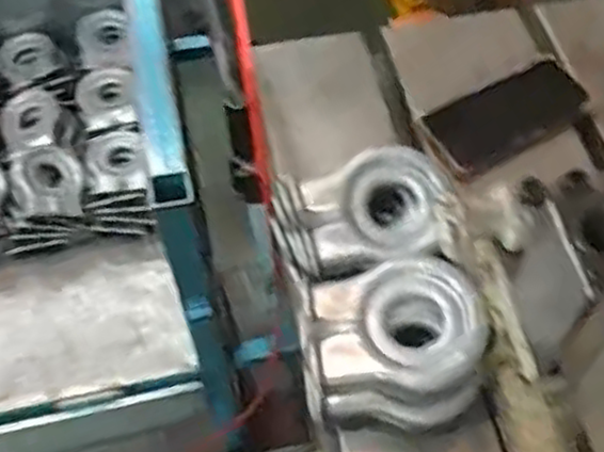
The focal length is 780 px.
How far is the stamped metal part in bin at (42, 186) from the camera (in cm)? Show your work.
Edges: (9, 181), (85, 181)
True size ≈ 11.1 cm
Size in pixels = 85 − 9 = 76 px
Distance from the camera = focal length × true size ÷ size in pixels = 780 × 11.1 ÷ 76 = 113.9 cm
